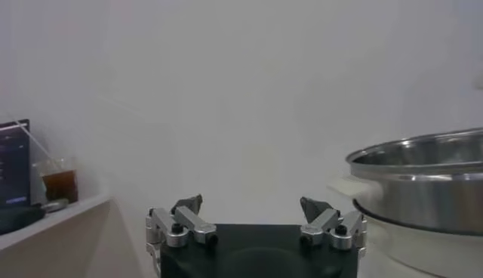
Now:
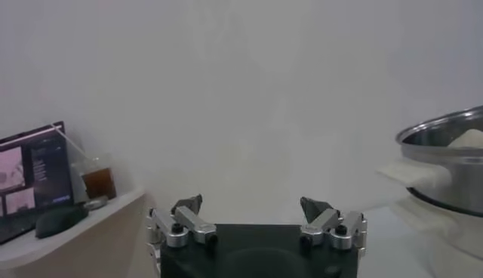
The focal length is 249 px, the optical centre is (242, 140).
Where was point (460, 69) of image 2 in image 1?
[408, 104]
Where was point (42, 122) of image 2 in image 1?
[7, 117]
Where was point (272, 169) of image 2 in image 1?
[239, 182]
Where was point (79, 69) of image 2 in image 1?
[54, 68]
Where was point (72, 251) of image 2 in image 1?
[19, 258]
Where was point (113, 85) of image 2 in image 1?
[88, 88]
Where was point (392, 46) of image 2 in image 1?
[352, 77]
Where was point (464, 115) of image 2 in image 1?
[402, 143]
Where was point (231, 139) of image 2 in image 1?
[201, 150]
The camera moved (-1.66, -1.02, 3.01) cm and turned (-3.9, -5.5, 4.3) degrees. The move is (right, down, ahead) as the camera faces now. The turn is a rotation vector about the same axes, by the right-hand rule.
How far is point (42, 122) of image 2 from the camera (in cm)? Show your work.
In image 1: (7, 117)
Lens distortion: small
Without the rotation = (7, 117) rotated by (3.9, 5.5, -4.3) degrees = (46, 118)
Shift in x = 46 − 42 = 4 px, too small to triangulate
Estimated depth ≈ 78.4 cm
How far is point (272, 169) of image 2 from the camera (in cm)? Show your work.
In image 1: (239, 182)
Lens distortion: small
Without the rotation = (239, 182) rotated by (3.9, 5.5, -4.3) degrees = (265, 164)
Shift in x = 265 − 272 = -7 px, too small to triangulate
Estimated depth ≈ 69.2 cm
